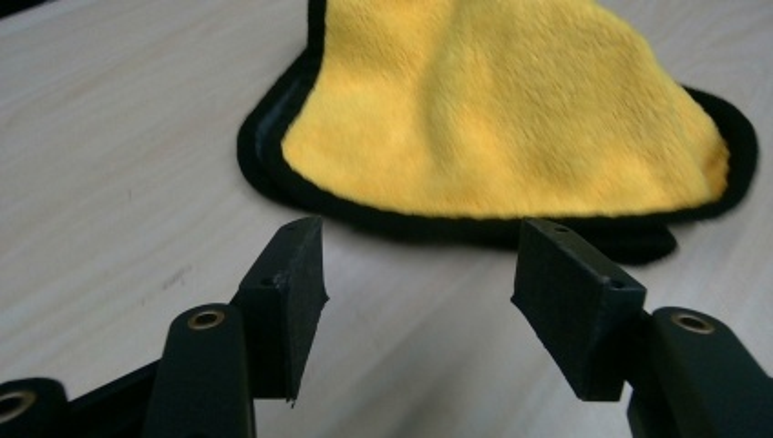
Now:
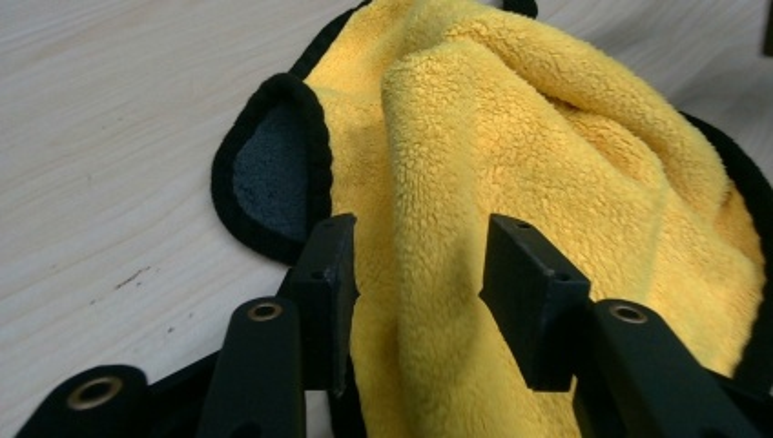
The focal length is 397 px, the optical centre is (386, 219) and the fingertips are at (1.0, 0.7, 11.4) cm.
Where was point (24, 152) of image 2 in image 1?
[72, 177]
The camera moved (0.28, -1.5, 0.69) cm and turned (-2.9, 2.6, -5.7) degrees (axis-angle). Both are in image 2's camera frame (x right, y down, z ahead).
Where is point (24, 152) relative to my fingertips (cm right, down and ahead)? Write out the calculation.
In image 1: (72, 177)
Lens distortion: small
Without the rotation = (72, 177) rotated by (2.9, -2.6, 5.7) degrees = (46, 121)
Shift in y = 121 - 152 = -31 px
Pixels from centre = 121 - 219 = -98 px
Depth = (focal length × move down - pixels from centre × move ahead) / shift = (397 × (-1.5) - (-98) × 0.69) / (-31) = (-595.5 - (-67.62)) / (-31) = -527.88 / (-31) = 17.0 cm
Right of the camera ≈ -15.7 cm
Down from the camera ≈ -2.9 cm
Offset = (right, down, depth) - fingertips = (-15.7, -2.9, 17.0) - (1.0, 0.7, 11.4) = (-16.7, -3.6, 5.6) cm
Between the fingers? no
